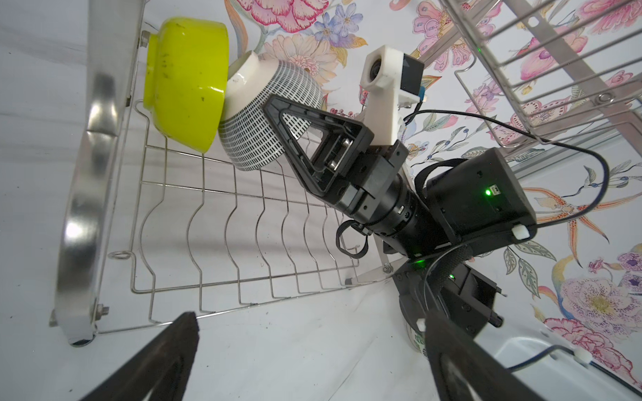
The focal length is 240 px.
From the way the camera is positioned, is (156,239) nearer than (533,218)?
No

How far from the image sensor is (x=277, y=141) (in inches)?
7.61

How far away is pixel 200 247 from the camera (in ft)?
0.845

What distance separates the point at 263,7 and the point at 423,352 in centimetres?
59.5

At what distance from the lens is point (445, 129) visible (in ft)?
1.958

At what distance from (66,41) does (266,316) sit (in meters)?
0.372

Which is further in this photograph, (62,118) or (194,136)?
(62,118)

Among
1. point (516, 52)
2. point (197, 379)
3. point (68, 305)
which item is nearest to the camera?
point (68, 305)

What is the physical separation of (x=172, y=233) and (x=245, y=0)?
0.341 metres

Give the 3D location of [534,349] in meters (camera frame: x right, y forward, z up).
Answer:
(0.168, 0.197, -0.110)

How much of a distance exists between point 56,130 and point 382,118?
1.009 feet

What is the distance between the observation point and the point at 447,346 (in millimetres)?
84

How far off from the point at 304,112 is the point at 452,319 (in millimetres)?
207

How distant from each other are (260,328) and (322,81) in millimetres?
416

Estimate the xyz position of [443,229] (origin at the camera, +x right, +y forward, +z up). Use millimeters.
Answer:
(118, 234, -26)

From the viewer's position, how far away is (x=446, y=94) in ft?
1.693

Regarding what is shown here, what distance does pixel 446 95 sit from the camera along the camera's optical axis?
1.700ft

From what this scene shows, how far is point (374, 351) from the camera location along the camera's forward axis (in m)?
0.362

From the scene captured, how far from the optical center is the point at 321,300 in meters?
0.335

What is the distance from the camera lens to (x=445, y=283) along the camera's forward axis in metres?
0.226

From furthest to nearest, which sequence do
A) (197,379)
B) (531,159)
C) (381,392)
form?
(531,159), (381,392), (197,379)

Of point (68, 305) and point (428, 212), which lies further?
point (428, 212)

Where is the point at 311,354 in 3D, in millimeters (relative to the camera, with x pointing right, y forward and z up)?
(-12, 294, -175)
